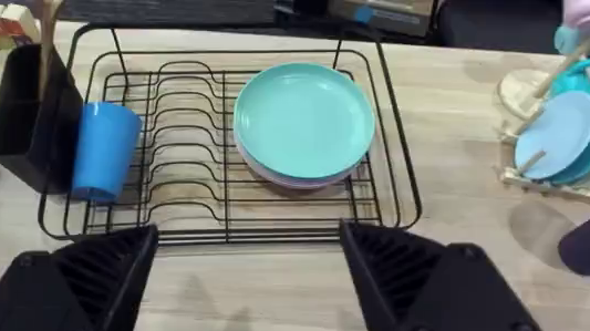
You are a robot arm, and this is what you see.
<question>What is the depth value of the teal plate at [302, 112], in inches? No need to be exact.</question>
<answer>21 in</answer>
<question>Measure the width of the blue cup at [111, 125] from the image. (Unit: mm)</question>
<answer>63 mm</answer>
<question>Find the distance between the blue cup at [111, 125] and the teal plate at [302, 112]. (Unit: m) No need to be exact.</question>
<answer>0.24 m</answer>
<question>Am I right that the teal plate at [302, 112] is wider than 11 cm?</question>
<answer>yes</answer>
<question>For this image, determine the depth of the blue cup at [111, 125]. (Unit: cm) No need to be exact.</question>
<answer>47 cm</answer>
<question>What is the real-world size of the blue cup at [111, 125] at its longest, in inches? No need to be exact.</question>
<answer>5 in</answer>
